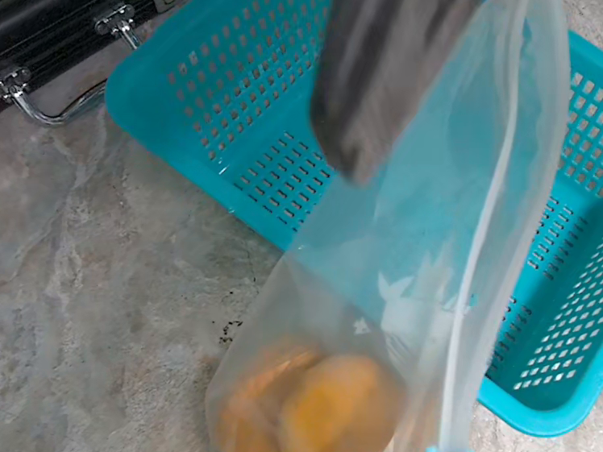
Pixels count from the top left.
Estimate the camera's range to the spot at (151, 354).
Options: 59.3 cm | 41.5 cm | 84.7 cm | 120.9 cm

41.5 cm

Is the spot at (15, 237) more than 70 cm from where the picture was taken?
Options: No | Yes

No

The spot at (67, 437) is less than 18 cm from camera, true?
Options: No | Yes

No

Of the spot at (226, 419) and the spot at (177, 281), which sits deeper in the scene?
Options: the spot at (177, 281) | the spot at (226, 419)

the spot at (177, 281)

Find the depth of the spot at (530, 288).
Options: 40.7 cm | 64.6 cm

40.7 cm

